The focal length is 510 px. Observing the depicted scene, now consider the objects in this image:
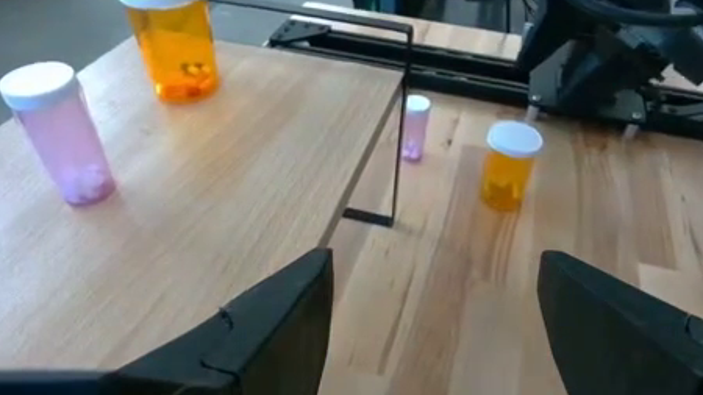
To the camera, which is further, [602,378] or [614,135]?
[614,135]

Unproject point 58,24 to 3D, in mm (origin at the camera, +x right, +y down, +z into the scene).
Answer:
(-1413, -843, 2565)

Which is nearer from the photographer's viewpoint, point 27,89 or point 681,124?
point 27,89

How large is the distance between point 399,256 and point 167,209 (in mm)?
210

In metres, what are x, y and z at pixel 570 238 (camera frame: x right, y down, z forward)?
(0.189, 0.035, 0.419)

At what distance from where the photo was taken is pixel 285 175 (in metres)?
0.260

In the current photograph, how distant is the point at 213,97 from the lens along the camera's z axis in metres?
0.311

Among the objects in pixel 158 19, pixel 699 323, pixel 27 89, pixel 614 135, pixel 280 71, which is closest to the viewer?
pixel 699 323

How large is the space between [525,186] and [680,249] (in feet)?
0.461

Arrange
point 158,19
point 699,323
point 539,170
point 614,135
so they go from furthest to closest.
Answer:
point 614,135
point 539,170
point 158,19
point 699,323

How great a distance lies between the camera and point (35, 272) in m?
0.218

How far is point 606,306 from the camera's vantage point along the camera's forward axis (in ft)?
0.249

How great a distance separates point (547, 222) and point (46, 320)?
368 mm

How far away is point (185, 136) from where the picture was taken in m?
0.284

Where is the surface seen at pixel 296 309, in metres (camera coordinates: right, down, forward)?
(-0.008, 0.017, 0.078)

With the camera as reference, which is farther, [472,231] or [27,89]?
[472,231]

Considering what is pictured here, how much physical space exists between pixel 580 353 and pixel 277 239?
16.1cm

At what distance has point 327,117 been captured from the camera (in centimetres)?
29.6

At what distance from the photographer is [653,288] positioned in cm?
37.9

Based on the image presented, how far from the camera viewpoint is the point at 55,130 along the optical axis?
0.220m

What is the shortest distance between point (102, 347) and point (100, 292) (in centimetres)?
2.6

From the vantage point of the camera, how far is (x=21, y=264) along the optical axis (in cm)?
22.2

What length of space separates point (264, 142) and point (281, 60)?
0.092 meters
